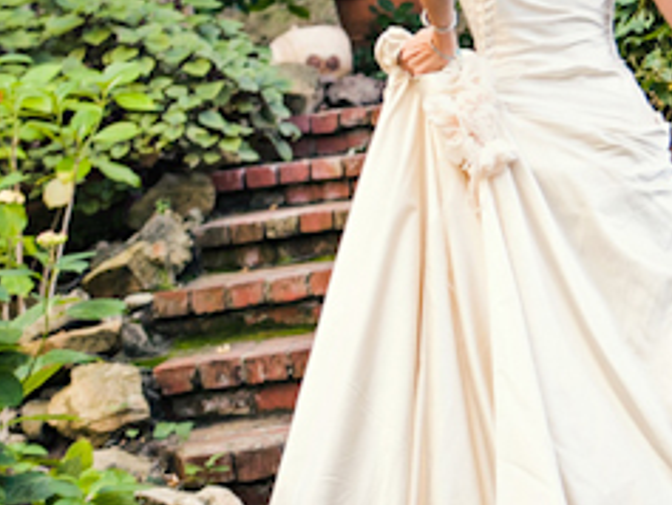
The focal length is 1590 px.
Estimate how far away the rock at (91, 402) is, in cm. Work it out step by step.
Opposite edges: (46, 408), (150, 409)
True size: about 29.6 cm
Size in the image = sqrt((150 - 46)^2 + (409 - 408)^2) = 104 px
Depth = focal length * true size / size in the image = 1590 * 29.6 / 104 = 452.5 cm
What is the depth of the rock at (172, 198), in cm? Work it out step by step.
Opposite edges: (128, 209), (216, 199)
True size: about 31.9 cm
Size in the image = sqrt((216 - 128)^2 + (209 - 199)^2) = 89 px
Depth = focal length * true size / size in the image = 1590 * 31.9 / 89 = 569.9 cm
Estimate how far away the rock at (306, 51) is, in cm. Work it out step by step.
Opposite edges: (270, 50), (352, 53)
True size: about 38.4 cm
Size in the image = sqrt((352 - 270)^2 + (53 - 50)^2) = 82 px
Depth = focal length * true size / size in the image = 1590 * 38.4 / 82 = 744.6 cm
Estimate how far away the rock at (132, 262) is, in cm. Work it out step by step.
Opposite edges: (90, 295), (181, 218)
True size: about 39.5 cm
Size in the image = sqrt((181 - 90)^2 + (295 - 218)^2) = 119 px
Depth = focal length * true size / size in the image = 1590 * 39.5 / 119 = 527.8 cm
